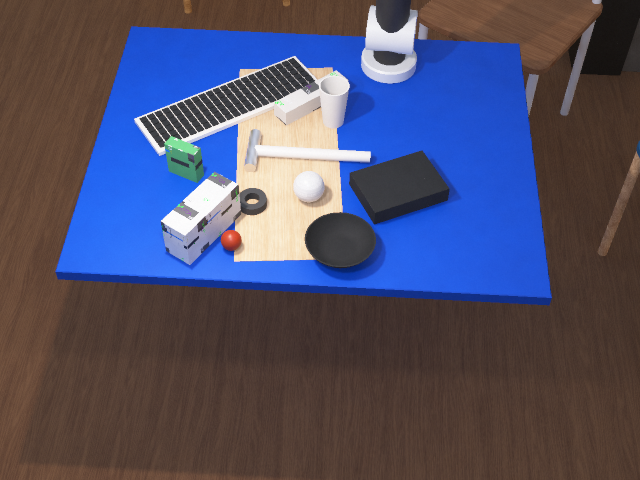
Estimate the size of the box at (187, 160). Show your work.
True size ≈ 8.6 cm
Edges: (165, 151), (202, 166)
Size in pixels = √((202 - 165)² + (166 - 151)²) = 40 px
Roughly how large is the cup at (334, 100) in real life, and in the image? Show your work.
True size ≈ 11.5 cm
Edges: (334, 76), (334, 127)
Size in pixels = 127 - 76 = 51 px
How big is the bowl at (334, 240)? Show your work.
True size ≈ 14.3 cm
Edges: (305, 240), (375, 240)
Size in pixels = 375 - 305 = 70 px
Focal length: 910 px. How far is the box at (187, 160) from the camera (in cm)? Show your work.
Depth = focal length × true size / size in pixels = 910 × 8.6 / 40 = 195.7 cm
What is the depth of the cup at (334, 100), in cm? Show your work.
Depth = focal length × true size / size in pixels = 910 × 11.5 / 51 = 205.2 cm
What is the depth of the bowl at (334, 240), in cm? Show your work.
Depth = focal length × true size / size in pixels = 910 × 14.3 / 70 = 185.9 cm
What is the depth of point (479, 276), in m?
1.83
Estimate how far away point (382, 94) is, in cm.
218.4
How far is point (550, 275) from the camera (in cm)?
270.7
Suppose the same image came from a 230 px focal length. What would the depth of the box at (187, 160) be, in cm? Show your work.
Depth = focal length × true size / size in pixels = 230 × 8.6 / 40 = 49.5 cm
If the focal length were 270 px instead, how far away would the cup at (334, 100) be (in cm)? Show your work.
Depth = focal length × true size / size in pixels = 270 × 11.5 / 51 = 60.9 cm
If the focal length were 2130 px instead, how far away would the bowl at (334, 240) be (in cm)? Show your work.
Depth = focal length × true size / size in pixels = 2130 × 14.3 / 70 = 435.1 cm
